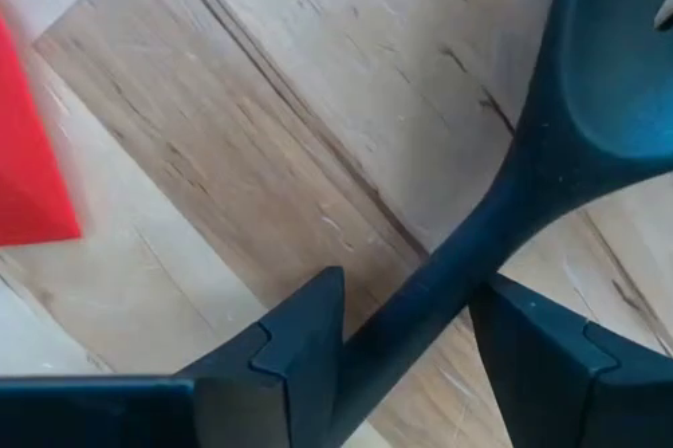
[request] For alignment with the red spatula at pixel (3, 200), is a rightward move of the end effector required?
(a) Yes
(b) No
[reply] b
